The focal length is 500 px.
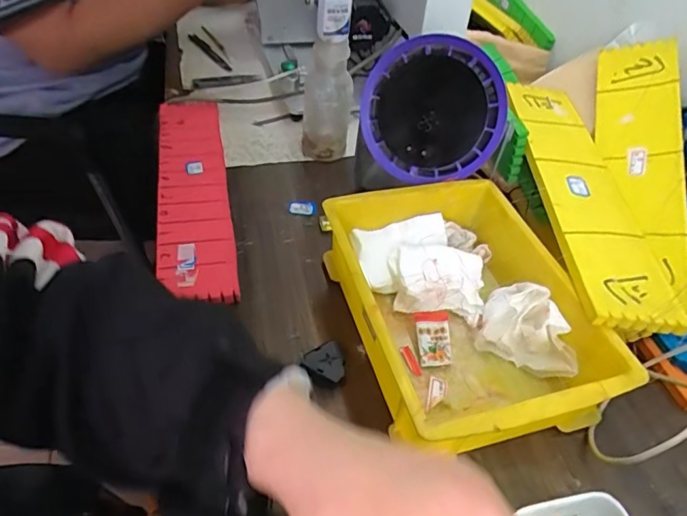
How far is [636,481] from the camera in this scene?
0.376 metres

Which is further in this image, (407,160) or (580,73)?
(580,73)

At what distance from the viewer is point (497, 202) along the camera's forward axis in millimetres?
492

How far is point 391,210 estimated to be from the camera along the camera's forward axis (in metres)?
0.491

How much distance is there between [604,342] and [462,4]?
472 millimetres

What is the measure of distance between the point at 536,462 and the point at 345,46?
45.2cm

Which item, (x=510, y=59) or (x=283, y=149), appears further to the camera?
(x=510, y=59)

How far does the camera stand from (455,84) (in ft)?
1.628

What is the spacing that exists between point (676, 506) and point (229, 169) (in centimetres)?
53.4

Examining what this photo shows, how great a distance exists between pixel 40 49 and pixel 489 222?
2.177ft

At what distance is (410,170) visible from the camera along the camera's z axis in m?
0.537

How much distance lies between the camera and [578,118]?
0.587 m

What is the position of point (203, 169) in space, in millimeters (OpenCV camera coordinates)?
(-161, -101, 581)

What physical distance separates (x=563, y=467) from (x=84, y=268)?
364 millimetres

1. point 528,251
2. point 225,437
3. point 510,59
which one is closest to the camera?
point 225,437

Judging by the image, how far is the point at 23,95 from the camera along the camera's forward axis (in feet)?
2.527

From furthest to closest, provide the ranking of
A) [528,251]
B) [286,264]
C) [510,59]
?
[510,59], [286,264], [528,251]

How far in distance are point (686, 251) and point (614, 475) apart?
0.698ft

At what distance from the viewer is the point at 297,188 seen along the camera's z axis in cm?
62.0

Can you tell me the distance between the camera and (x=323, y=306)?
1.584 feet

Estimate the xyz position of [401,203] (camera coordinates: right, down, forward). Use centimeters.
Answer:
(5.7, -5.3, 49.3)

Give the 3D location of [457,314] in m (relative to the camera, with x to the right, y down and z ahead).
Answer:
(0.103, 0.051, 0.458)

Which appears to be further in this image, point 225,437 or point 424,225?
point 424,225
